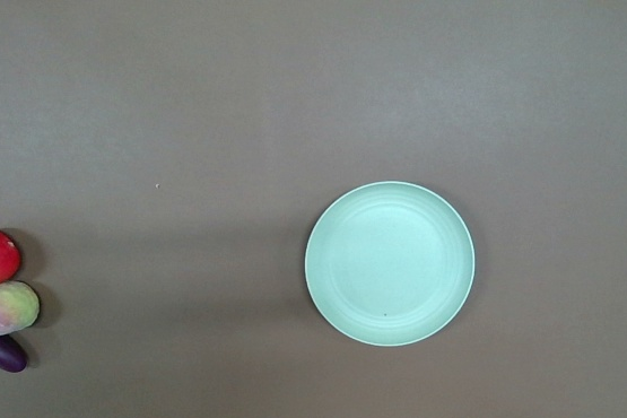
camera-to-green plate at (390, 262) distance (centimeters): 59.9
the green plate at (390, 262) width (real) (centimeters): 22.7
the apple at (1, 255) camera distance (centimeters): 56.6
